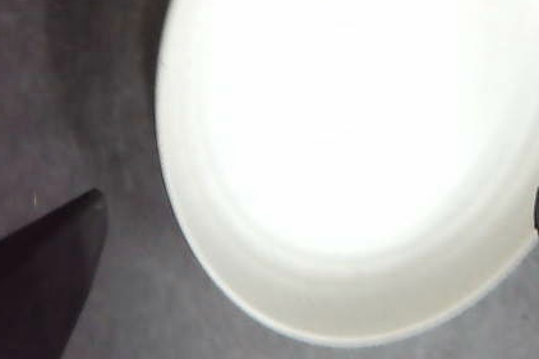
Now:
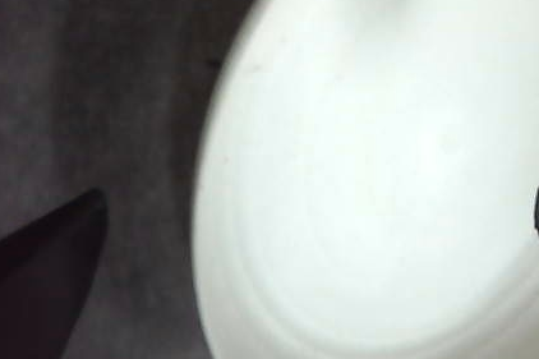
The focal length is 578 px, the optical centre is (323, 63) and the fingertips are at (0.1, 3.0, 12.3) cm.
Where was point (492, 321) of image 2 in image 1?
[437, 240]
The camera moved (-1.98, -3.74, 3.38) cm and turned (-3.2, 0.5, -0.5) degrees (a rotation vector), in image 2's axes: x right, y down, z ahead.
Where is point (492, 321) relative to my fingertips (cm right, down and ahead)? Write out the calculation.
Same point in image 1: (437, 240)
Lens distortion: small
With the camera's turn undone = (437, 240) rotated by (3.2, -0.5, 0.5) degrees = (429, 206)
Parallax in y = 206 - 321 = -115 px
Pixels from centre = 206 - 63 = 143 px
Depth = (focal length × move down - pixels from centre × move ahead) / parallax = (578 × (-3.74) - 143 × 3.38) / (-115) = (-2161.72 - 483.34) / (-115) = -2645.06 / (-115) = 23.0 cm
Right of the camera = (x - centre x) × depth / focal length = (492 - 323) × 23.0 / 578 = 6.7 cm
Down from the camera = (y - centre y) × depth / focal length = (321 - 63) × 23.0 / 578 = 10.3 cm
From the fingertips = (right, down, depth) - fingertips = (6.7, 10.3, 23.0) - (0.1, 3.0, 12.3) = (6.6, 7.3, 10.7) cm
Is that point where the fingertips would close? no
